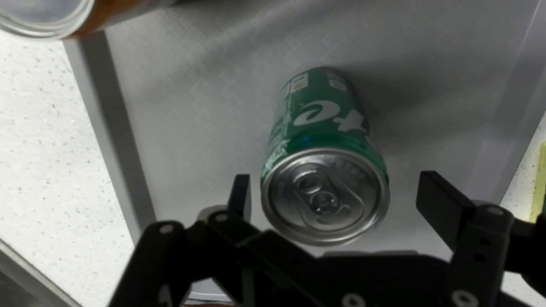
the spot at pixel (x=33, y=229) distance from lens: 12.4 in
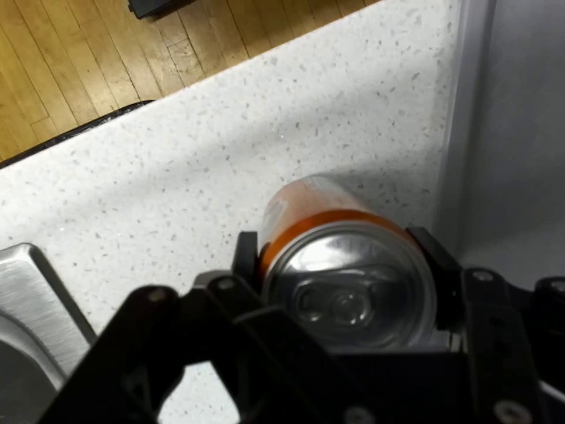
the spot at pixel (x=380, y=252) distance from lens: 5.4 in
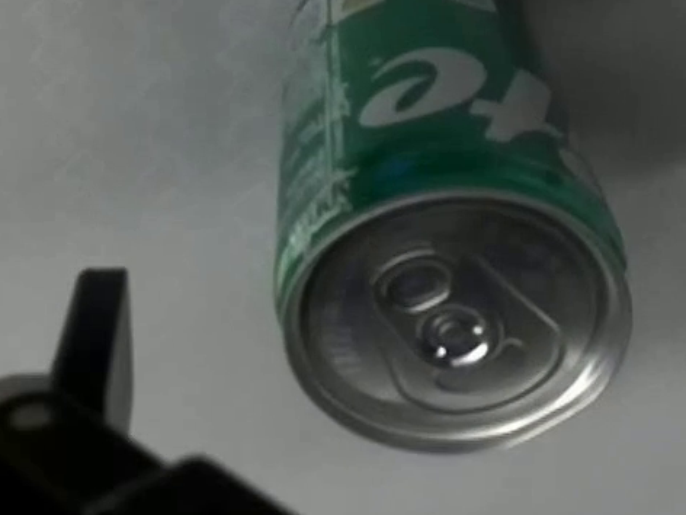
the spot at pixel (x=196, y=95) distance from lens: 10.3 in
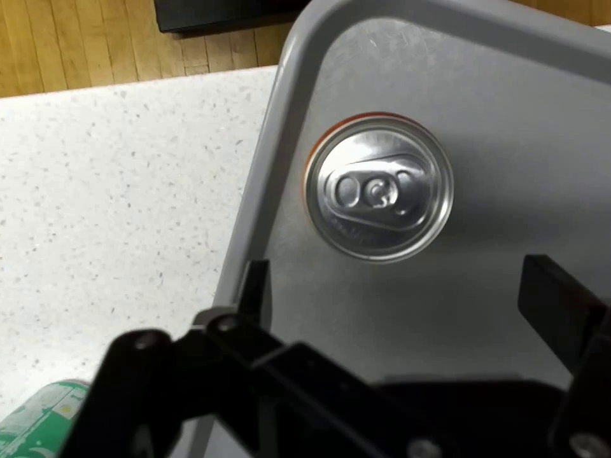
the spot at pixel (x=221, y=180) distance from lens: 10.9 in
